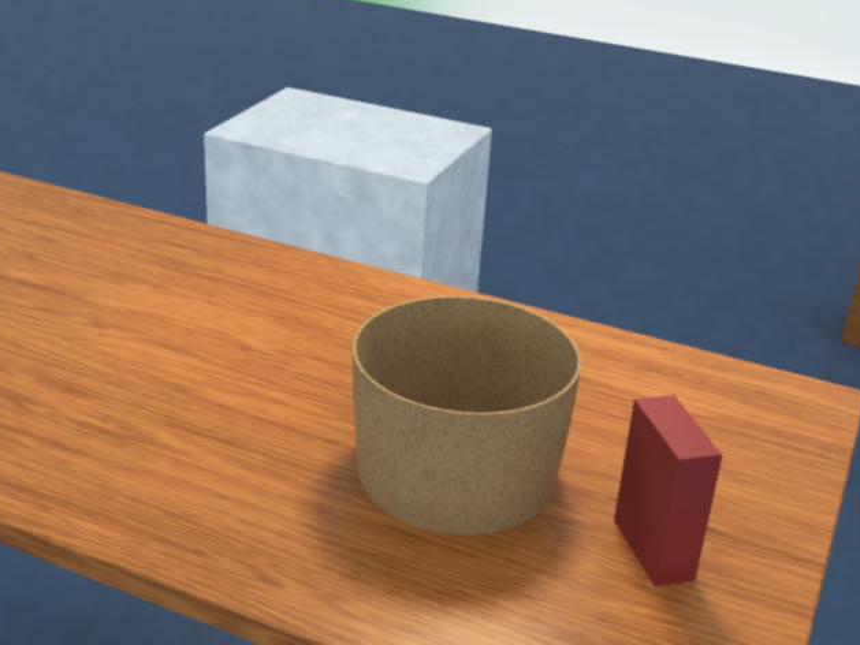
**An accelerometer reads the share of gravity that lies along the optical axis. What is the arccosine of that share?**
60 deg

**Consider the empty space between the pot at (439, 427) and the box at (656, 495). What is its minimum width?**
6cm

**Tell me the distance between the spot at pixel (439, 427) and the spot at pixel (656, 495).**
20cm

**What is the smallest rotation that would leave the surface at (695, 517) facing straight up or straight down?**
90 deg

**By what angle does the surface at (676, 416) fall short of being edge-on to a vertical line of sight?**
90 deg

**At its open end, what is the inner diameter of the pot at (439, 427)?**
21cm

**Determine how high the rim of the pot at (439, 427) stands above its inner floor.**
14cm

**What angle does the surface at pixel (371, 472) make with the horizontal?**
84 deg

